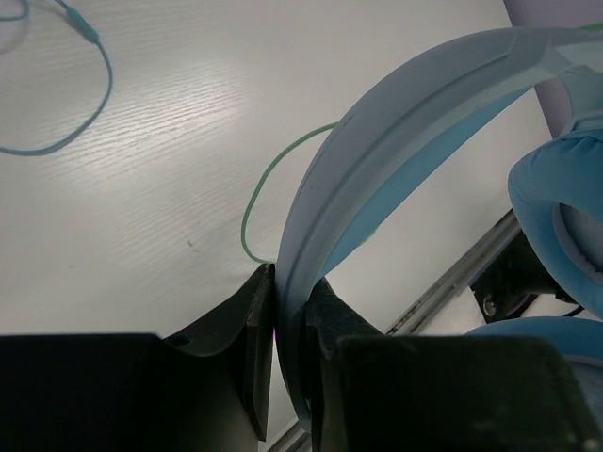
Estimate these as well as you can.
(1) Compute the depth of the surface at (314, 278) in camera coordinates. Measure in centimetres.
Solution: That's 10.2cm.
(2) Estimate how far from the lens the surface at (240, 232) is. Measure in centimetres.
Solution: The depth is 33.4cm.
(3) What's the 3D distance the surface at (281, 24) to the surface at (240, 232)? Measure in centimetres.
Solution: That's roughly 22.3cm.
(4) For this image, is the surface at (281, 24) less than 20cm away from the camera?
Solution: no
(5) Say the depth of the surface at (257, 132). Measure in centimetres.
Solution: 35.3cm, roughly.
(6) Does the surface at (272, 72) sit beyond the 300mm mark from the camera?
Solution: yes
